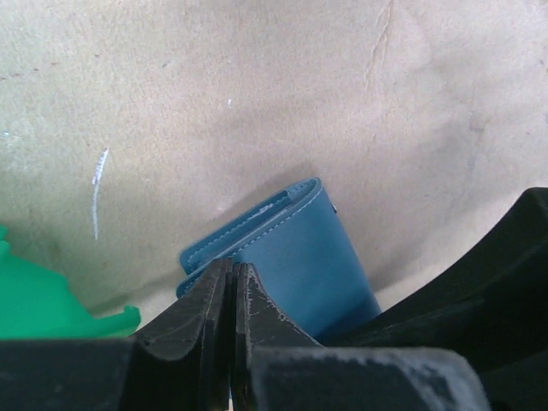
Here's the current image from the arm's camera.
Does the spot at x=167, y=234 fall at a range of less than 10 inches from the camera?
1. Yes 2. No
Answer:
1
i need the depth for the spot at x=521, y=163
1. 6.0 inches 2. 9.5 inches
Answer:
2
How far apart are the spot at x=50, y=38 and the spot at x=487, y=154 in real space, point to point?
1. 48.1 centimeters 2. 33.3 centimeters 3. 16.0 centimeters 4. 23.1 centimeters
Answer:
4
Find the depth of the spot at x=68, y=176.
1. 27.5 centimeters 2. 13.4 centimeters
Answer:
2
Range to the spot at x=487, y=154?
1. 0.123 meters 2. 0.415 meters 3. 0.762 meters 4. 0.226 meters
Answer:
4
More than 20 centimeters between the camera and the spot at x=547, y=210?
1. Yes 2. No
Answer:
2
